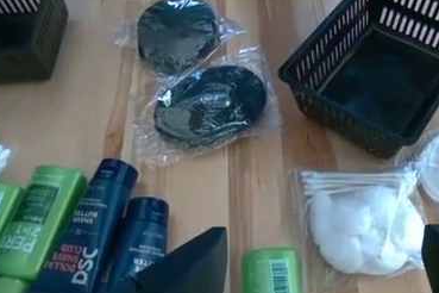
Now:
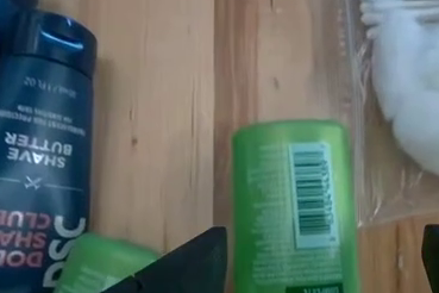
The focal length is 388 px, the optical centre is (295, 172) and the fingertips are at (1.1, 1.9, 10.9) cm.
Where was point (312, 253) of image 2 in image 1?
out of view
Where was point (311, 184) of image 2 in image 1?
[280, 278]
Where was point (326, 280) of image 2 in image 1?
out of view
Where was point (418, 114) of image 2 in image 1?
[330, 243]
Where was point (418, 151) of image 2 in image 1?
[331, 260]
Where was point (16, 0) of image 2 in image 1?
[127, 186]
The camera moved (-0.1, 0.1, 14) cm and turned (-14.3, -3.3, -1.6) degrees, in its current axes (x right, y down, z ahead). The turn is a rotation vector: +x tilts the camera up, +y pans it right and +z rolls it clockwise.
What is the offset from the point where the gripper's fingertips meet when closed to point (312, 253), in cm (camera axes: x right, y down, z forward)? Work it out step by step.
Same point in image 1: out of view, so can't triangulate
Depth by eye: about 10.6 cm
Right of the camera = (x - centre x) * depth / focal length = (312 - 295) * 10.6 / 388 = 0.5 cm
Down from the camera = (y - centre y) * depth / focal length = (253 - 172) * 10.6 / 388 = 2.2 cm
Offset = (right, down, depth) - fingertips = (0.5, 2.2, 10.6) - (1.1, 1.9, 10.9) = (-0.6, 0.3, -0.3) cm
Between the fingers? yes
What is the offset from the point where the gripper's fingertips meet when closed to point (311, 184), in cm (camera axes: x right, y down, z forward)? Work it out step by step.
Same point in image 1: (280, 278)
Lens distortion: small, but the point shifts too little to triangulate reliably
Depth by eye: about 11.0 cm
Right of the camera = (x - centre x) * depth / focal length = (311 - 295) * 11.0 / 388 = 0.5 cm
Down from the camera = (y - centre y) * depth / focal length = (184 - 172) * 11.0 / 388 = 0.3 cm
Offset = (right, down, depth) - fingertips = (0.5, 0.3, 11.0) - (1.1, 1.9, 10.9) = (-0.6, -1.6, 0.1) cm
Between the fingers? maybe
